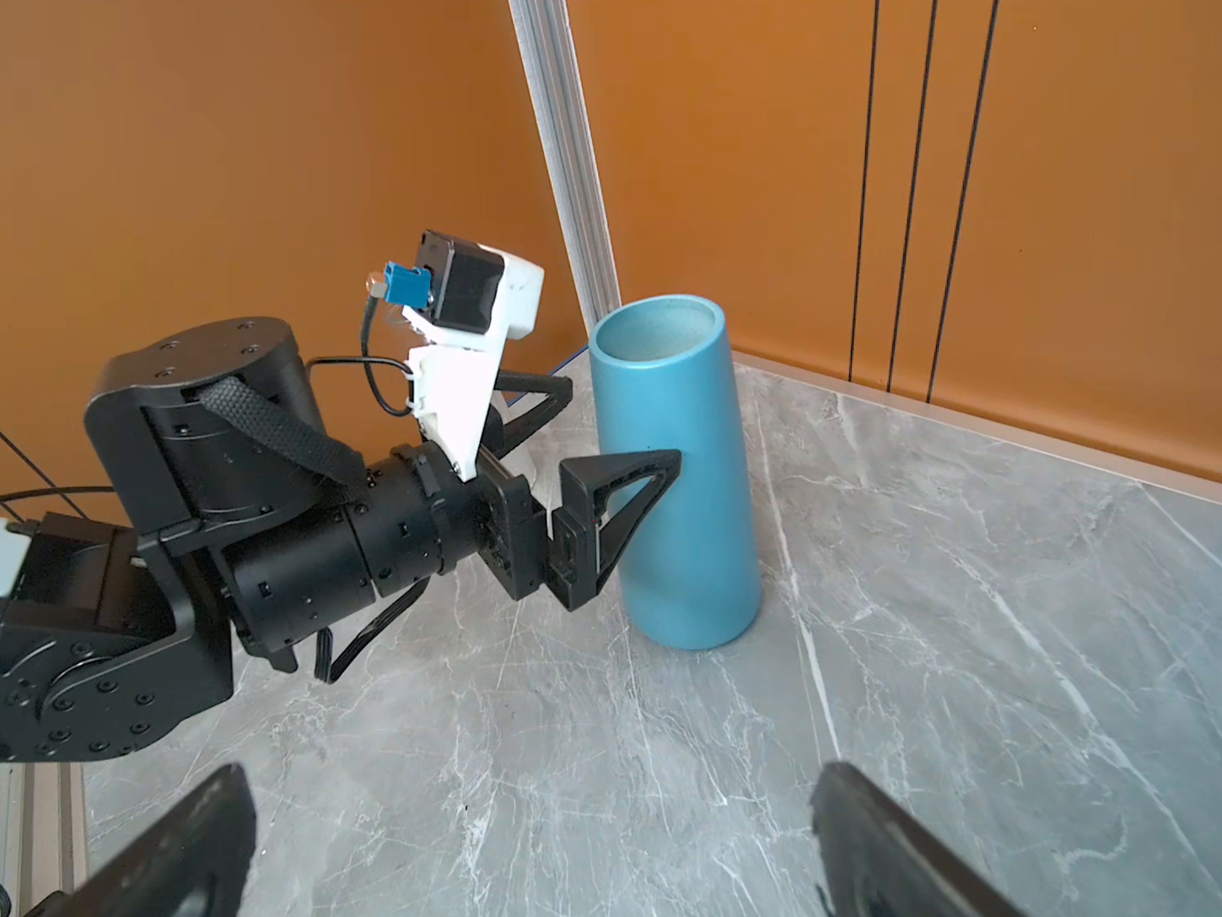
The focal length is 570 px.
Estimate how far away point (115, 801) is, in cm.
44.9
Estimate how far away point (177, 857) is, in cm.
7.6
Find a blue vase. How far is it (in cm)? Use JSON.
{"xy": [678, 418], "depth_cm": 28.8}
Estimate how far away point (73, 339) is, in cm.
47.7
